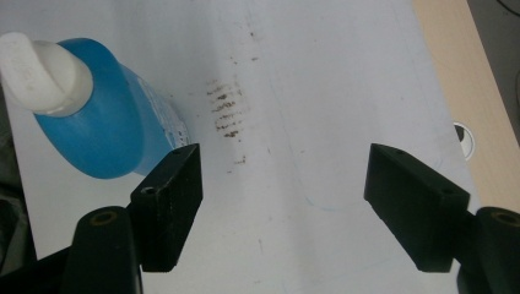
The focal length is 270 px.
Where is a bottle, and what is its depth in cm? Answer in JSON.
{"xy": [113, 126], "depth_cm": 14.5}
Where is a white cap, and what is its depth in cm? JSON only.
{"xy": [48, 85], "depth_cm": 11.5}
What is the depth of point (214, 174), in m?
0.305
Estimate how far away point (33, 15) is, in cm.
31.3
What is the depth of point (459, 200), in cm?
6.6
